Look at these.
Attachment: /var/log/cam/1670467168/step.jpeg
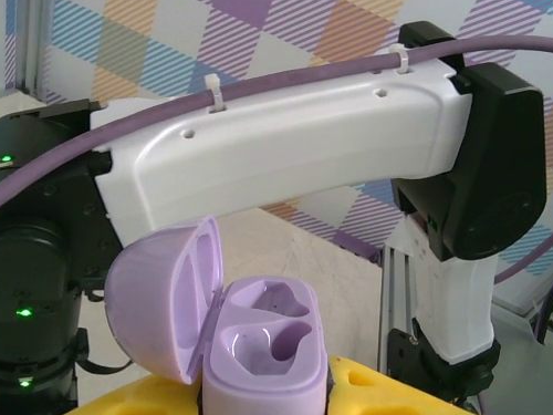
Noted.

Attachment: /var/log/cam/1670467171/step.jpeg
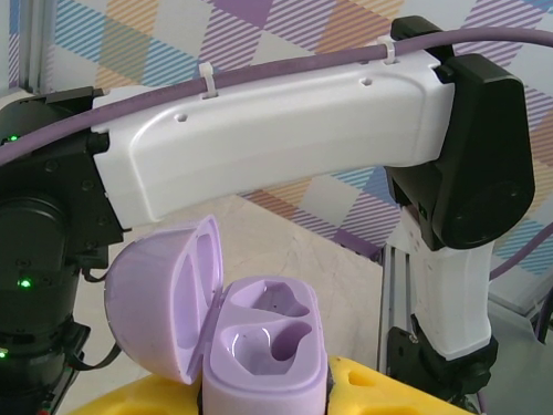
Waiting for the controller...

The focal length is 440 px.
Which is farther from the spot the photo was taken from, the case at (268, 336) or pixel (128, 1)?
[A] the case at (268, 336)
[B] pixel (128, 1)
B
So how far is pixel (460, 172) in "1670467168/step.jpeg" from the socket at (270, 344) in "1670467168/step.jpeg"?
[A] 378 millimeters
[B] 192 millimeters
B
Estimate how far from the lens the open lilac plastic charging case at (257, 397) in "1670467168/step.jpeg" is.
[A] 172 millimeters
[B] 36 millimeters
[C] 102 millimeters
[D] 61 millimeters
D
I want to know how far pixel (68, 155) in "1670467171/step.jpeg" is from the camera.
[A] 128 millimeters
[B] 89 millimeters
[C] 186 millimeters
C
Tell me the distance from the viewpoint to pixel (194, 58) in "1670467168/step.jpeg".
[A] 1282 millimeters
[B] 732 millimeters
B
